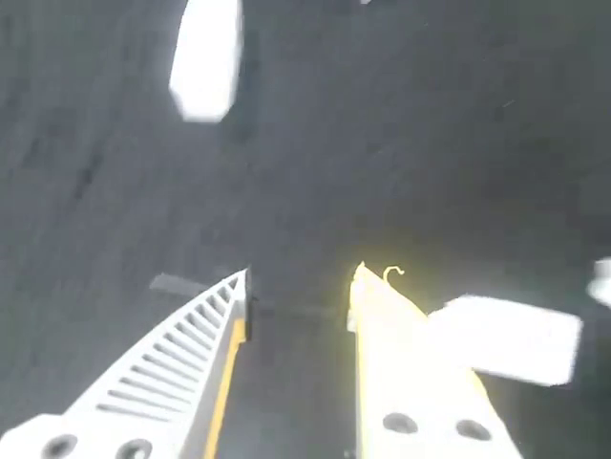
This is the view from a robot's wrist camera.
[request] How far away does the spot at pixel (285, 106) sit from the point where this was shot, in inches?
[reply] Around 8.4 inches.
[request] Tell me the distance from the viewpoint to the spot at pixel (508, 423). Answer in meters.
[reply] Around 0.195 meters.
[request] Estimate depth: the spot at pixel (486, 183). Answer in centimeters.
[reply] Around 21.0 centimeters.
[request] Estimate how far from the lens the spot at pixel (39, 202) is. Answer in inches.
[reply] Around 8.0 inches.
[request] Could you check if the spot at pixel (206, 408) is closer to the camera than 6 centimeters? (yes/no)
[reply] No.
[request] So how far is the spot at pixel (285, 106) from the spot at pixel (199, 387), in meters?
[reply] Around 0.158 meters.
